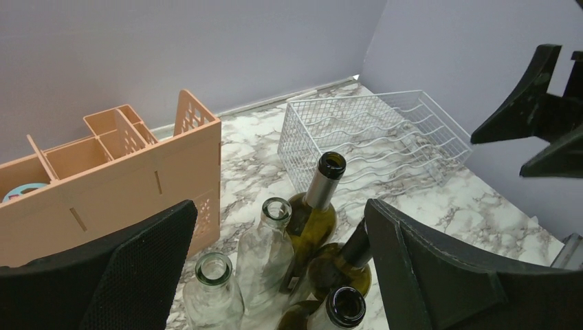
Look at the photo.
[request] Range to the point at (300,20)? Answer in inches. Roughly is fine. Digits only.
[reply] 29
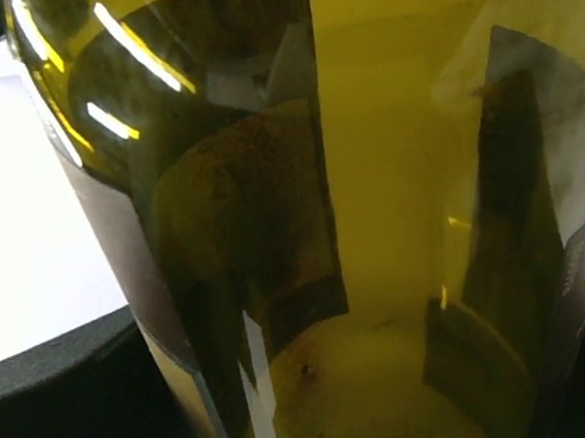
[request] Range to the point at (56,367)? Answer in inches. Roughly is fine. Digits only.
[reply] 4
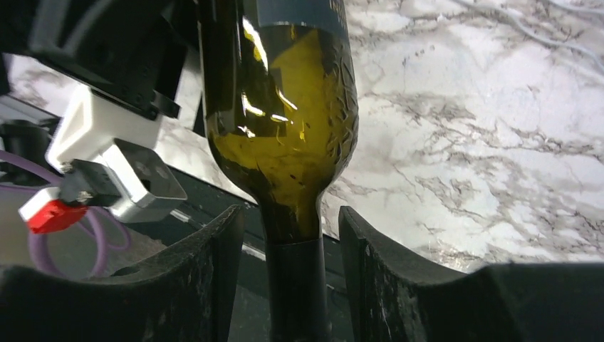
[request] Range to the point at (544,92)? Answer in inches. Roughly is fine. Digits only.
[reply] 14
